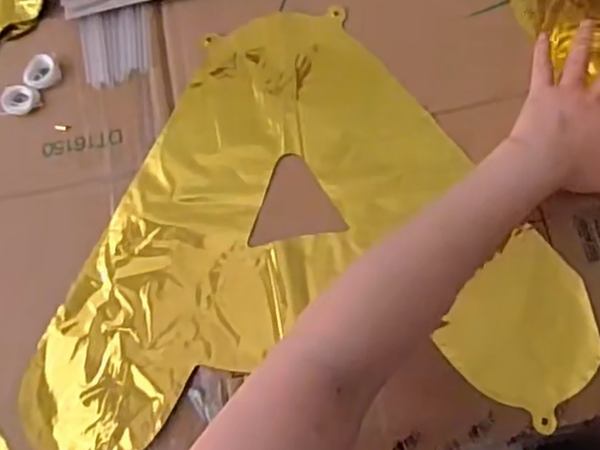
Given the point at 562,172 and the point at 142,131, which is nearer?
the point at 562,172

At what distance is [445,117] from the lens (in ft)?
1.810

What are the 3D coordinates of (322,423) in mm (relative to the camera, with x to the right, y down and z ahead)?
(12, 102, 322)

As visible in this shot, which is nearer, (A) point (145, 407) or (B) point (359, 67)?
(A) point (145, 407)

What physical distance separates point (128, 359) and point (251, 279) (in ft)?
0.340

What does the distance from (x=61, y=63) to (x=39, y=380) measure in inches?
10.17

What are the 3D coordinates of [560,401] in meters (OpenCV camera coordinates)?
(0.179, 0.122, 0.418)

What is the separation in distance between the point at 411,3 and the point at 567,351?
306 mm

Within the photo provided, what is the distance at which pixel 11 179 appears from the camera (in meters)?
0.514

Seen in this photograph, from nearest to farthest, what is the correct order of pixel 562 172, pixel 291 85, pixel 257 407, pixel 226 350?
pixel 257 407
pixel 562 172
pixel 226 350
pixel 291 85

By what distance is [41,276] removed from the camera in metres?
0.487

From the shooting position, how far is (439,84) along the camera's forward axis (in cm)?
55.0

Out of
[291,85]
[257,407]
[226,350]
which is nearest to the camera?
[257,407]

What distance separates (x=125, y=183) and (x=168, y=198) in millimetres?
37

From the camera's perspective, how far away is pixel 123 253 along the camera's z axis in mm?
485

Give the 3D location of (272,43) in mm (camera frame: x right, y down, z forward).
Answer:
(-22, -149, 526)

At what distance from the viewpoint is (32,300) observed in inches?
19.06

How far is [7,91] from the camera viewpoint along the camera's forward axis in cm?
53.5

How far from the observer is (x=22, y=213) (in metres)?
0.506

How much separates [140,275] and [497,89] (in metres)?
0.347

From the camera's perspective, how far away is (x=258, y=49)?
528 millimetres

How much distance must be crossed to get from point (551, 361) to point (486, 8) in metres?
0.304

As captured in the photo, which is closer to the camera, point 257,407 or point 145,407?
point 257,407
